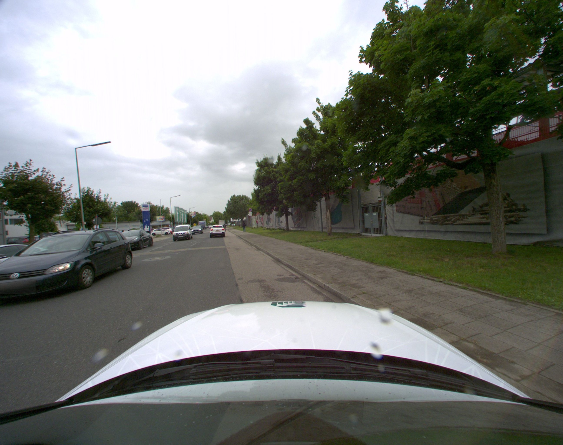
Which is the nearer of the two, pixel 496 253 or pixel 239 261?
pixel 496 253

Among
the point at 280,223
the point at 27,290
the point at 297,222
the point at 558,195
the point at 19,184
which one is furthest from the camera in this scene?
the point at 280,223

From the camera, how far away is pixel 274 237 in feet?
61.2

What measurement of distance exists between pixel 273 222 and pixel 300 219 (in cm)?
1386

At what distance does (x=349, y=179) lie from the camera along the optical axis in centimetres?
1443

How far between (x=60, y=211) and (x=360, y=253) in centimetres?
2057

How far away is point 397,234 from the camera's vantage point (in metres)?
12.1

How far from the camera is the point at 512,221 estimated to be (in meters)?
7.37

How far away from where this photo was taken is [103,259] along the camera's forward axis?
21.3 feet

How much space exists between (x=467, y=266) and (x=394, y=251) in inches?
93.1

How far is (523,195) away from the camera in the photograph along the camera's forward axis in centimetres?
704

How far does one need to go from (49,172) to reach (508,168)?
26497mm

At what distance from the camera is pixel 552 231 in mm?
6460

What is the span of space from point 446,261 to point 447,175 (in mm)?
4083

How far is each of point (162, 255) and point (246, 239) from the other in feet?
28.0

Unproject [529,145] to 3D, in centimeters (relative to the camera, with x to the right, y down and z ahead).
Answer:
(792, -243, 684)

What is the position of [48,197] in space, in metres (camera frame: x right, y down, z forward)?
(-16.94, -1.70, 15.07)

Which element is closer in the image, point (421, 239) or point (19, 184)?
point (421, 239)

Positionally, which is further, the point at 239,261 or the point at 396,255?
the point at 239,261

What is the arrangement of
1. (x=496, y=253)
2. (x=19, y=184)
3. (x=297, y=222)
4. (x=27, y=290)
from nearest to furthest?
(x=27, y=290), (x=496, y=253), (x=19, y=184), (x=297, y=222)

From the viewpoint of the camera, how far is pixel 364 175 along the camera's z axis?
8912 mm

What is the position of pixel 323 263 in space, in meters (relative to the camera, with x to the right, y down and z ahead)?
(1.32, 1.41, 7.22)

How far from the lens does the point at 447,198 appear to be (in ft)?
30.7
